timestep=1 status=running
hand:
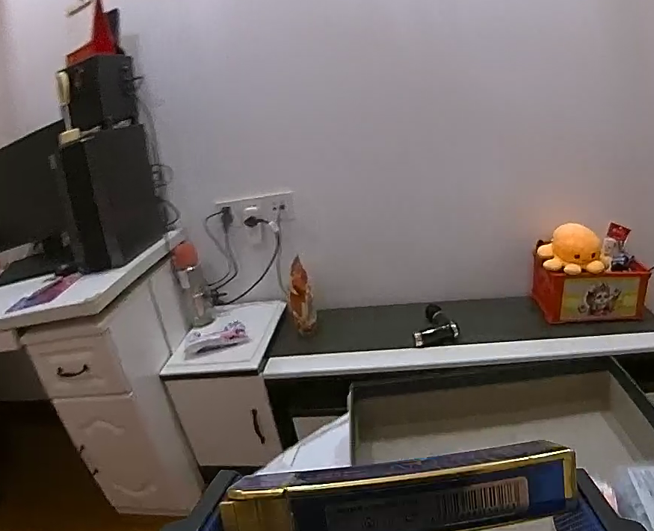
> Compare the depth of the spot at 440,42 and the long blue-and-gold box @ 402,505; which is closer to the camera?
the long blue-and-gold box @ 402,505
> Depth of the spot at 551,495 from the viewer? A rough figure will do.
3 in
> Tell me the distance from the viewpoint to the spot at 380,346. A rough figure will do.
47 in
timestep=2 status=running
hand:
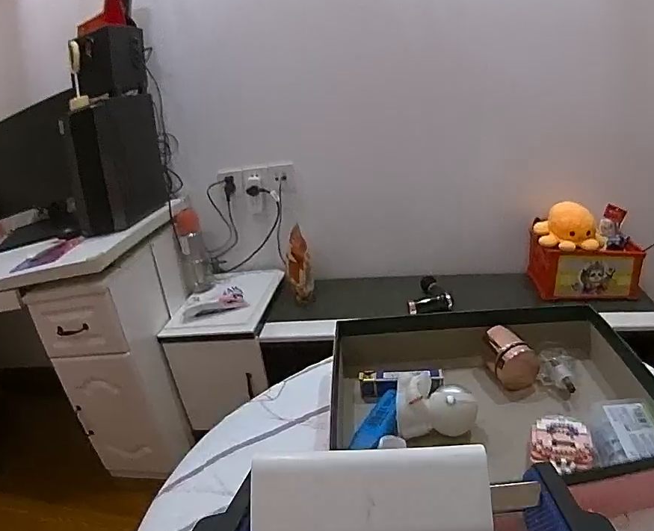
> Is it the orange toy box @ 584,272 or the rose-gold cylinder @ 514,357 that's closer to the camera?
the rose-gold cylinder
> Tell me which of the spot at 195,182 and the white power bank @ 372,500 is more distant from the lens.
the spot at 195,182
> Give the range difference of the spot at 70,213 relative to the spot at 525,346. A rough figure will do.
40 in
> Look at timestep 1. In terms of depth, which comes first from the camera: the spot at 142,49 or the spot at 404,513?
the spot at 404,513
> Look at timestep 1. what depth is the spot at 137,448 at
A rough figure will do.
43 in
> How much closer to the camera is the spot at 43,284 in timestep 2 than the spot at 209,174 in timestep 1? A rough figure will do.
14 in
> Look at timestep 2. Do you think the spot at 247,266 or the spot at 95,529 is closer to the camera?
the spot at 95,529
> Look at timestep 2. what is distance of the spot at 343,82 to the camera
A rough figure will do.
51 in
